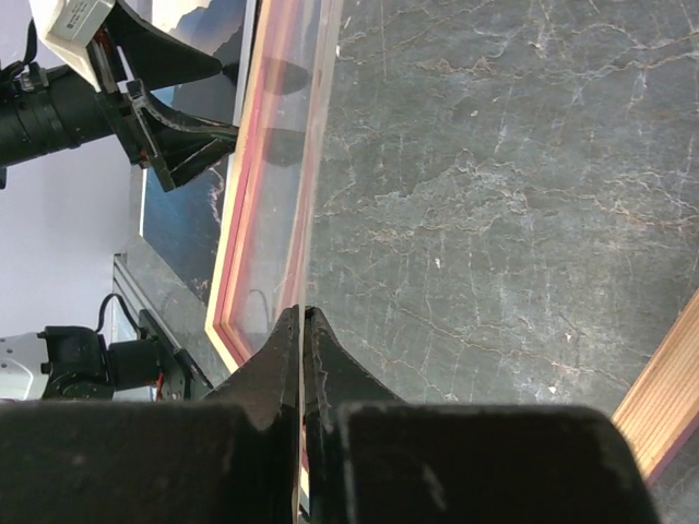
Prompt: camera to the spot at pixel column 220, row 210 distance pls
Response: 45.0 centimeters

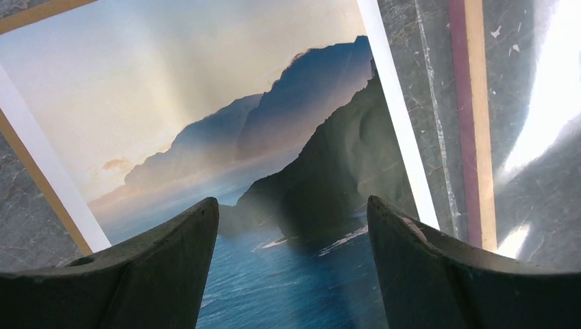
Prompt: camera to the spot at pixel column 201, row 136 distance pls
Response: 24.4 centimeters

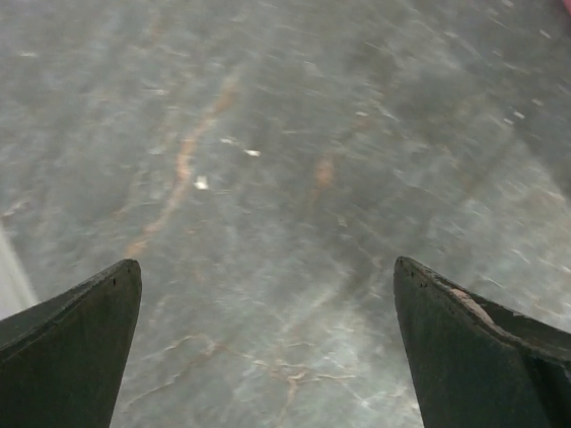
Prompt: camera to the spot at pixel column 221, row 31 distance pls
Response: 34.5 centimeters

